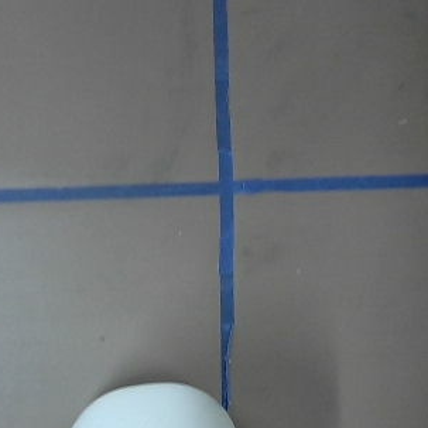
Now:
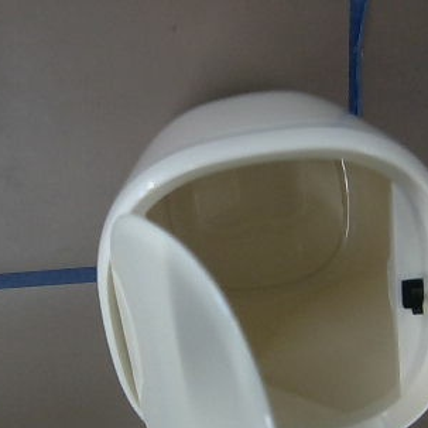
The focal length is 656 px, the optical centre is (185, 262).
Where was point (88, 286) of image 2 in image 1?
out of view
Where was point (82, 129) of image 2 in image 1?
[33, 398]
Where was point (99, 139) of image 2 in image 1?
[45, 406]
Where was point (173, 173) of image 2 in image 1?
out of view
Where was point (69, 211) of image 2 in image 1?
out of view
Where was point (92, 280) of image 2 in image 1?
out of view
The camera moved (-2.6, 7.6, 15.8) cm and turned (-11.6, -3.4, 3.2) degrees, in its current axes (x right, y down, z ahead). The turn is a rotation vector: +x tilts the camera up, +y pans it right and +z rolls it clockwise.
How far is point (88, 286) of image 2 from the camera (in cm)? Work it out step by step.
Same point in image 1: out of view, so can't triangulate
Depth by eye: about 37.8 cm
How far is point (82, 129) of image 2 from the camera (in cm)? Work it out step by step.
Same point in image 1: (33, 398)
Lens distortion: small
With the camera's turn undone = (33, 398) rotated by (11.6, 3.4, -3.2) degrees = (80, 269)
Disparity in y = 269 - 129 = 140 px
Pixels from centre = 269 - 262 = 7 px
Depth = (focal length * move down - pixels from centre * move ahead) / disparity = (656 * 7.6 - 7 * 15.8) / 140 = (4985.6 - 110.6) / 140 = 4875 / 140 = 34.8 cm
